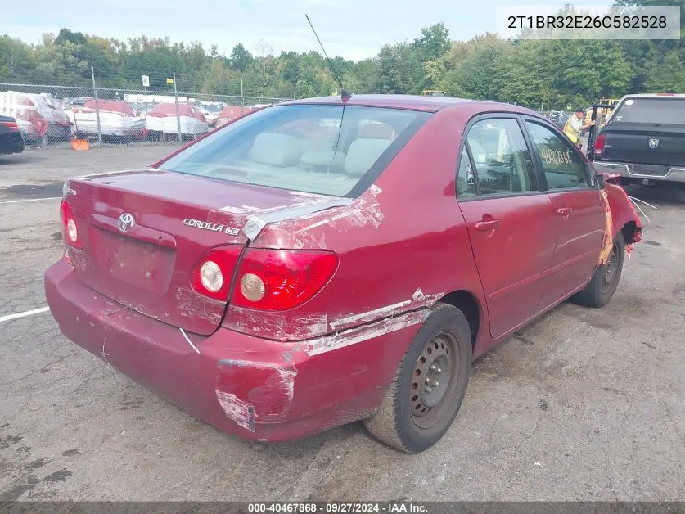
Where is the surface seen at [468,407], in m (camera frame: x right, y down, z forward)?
(0.70, 0.84, 3.19)

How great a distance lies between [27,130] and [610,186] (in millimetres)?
16706

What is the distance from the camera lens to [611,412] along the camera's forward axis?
319cm

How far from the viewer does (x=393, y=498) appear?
7.88 feet

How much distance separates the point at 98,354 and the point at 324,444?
1134 millimetres

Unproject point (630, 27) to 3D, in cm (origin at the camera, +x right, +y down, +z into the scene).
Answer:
(2323, -1851, 4602)

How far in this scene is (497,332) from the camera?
3.20 metres

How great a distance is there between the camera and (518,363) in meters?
3.78

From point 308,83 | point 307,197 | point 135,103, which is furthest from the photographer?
point 308,83

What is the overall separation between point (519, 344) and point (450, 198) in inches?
72.6

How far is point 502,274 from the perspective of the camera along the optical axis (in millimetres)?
3058

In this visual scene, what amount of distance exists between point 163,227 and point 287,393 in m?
0.84

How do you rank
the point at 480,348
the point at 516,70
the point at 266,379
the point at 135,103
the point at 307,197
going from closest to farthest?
the point at 266,379 → the point at 307,197 → the point at 480,348 → the point at 135,103 → the point at 516,70

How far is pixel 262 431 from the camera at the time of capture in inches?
83.7

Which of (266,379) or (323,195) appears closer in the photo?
(266,379)

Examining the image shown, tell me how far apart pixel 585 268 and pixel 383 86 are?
23247 mm

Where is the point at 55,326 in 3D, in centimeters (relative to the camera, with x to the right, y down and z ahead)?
(-204, 49, 405)

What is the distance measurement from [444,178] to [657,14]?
55321mm

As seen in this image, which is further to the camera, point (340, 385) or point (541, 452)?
point (541, 452)

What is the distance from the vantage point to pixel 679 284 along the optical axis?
5.81 meters

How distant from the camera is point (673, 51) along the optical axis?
49.3 metres

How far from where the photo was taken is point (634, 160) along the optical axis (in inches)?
407
